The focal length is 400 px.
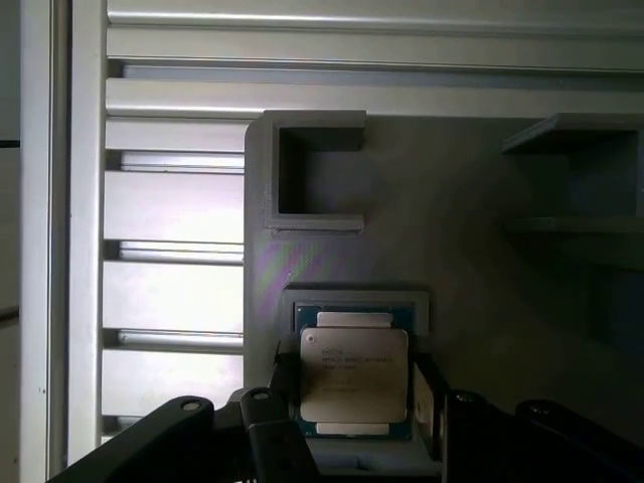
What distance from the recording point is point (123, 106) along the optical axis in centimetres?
17.2

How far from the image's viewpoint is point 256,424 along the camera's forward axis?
9.7 cm

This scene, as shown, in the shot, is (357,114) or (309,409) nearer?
(357,114)

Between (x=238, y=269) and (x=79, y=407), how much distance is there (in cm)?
9.7

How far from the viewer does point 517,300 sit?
0.544 feet

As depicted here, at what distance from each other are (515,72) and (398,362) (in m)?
0.132

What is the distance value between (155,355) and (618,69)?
0.236 metres

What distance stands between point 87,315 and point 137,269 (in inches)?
1.24

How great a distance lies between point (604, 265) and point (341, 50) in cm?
13.9

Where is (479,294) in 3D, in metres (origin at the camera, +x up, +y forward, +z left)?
(-0.020, 0.166, -0.065)

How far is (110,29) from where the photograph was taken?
171 mm

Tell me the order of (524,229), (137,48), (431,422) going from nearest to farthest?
(431,422) < (524,229) < (137,48)

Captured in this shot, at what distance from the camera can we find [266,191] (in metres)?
0.129

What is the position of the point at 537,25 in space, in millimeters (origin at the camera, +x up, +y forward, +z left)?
(94, 168, -92)

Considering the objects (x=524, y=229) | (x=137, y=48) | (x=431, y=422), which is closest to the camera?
(x=431, y=422)

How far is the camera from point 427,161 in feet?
0.542

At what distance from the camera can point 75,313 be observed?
177mm

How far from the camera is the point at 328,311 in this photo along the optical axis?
15.7 centimetres

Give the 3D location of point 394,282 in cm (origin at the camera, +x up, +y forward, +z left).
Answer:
(-1.5, 16.6, -3.0)

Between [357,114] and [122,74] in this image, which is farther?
[122,74]

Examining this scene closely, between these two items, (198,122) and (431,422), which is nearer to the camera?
(431,422)

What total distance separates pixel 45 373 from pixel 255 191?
0.412ft

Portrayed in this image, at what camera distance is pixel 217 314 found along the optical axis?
0.176m
